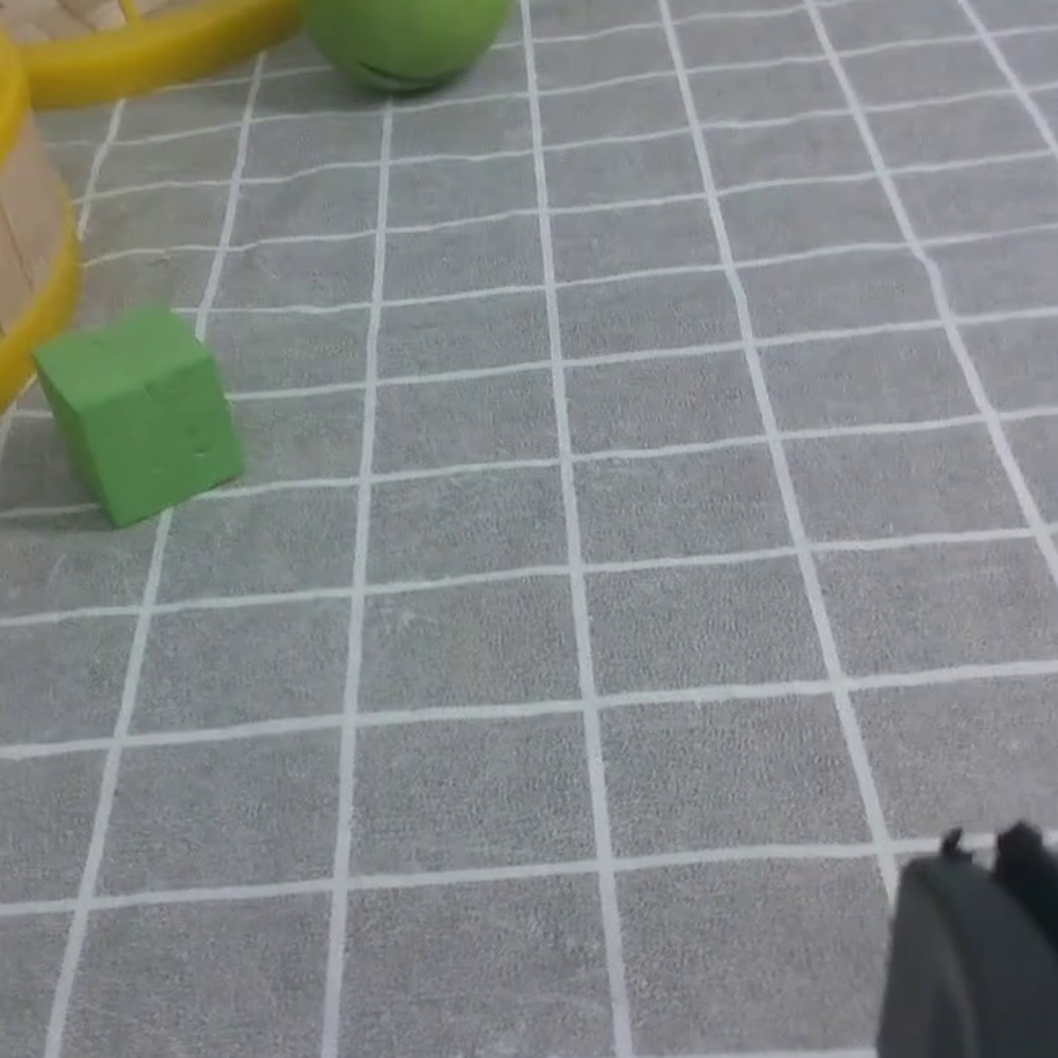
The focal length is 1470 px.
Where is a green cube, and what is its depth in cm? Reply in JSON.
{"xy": [140, 412], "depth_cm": 34.0}
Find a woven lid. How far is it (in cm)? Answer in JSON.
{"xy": [145, 61], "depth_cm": 54.2}
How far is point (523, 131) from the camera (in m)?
0.482
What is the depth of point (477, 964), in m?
0.255
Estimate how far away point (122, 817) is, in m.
0.291
